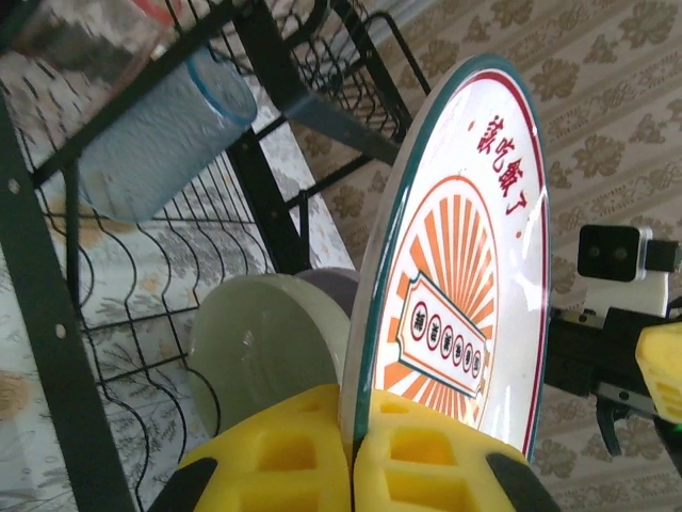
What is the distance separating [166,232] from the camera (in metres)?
0.42

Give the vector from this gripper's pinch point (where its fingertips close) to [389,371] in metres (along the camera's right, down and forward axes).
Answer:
(0.011, -0.002, 0.024)

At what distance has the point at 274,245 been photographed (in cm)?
50.1

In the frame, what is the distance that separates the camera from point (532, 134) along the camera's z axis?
174 mm

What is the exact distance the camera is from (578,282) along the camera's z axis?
65.8cm

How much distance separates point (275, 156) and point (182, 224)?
0.29 metres

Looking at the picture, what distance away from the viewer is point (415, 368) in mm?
133

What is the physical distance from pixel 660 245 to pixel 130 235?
42.6 cm

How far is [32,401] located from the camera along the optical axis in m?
0.26

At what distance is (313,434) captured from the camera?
0.232 feet

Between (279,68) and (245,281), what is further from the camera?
(245,281)

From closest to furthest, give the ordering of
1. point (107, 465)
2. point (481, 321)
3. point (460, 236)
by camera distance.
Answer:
point (460, 236) → point (481, 321) → point (107, 465)

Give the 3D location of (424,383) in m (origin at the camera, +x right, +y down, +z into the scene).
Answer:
(0.027, 0.043, 0.140)

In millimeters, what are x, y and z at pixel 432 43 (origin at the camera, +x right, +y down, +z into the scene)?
(155, -378, 731)

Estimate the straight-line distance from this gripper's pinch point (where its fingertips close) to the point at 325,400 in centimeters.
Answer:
1.2

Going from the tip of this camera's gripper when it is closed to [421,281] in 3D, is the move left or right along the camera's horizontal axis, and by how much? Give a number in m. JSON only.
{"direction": "right", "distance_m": 0.023}

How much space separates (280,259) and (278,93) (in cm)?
33.0

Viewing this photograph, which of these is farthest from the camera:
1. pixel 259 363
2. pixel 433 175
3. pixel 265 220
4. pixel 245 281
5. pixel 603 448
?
pixel 603 448

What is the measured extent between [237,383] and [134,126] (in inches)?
8.48

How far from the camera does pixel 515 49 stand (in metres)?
0.68

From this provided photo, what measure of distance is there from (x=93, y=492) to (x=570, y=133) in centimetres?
72.8

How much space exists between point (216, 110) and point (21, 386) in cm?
21.7

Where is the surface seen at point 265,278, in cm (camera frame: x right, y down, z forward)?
(-5.6, 1.6, 29.4)

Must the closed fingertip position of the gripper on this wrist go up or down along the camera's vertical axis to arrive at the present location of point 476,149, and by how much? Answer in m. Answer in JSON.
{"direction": "up", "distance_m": 0.073}

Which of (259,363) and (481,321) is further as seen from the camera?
(259,363)

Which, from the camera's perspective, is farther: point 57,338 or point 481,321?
point 57,338

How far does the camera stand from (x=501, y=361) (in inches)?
8.11
